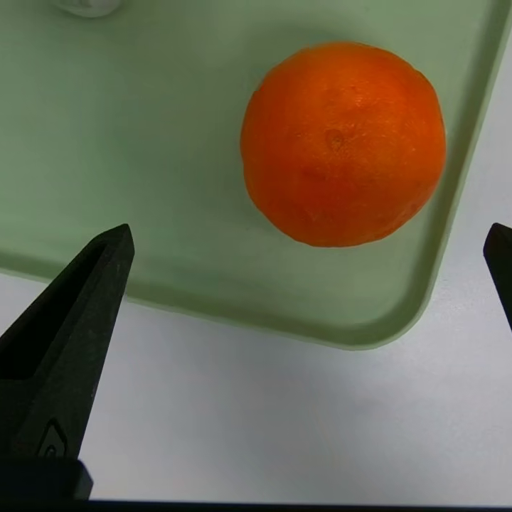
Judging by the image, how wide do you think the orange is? 68 millimeters.
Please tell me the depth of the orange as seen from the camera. 139 millimeters.
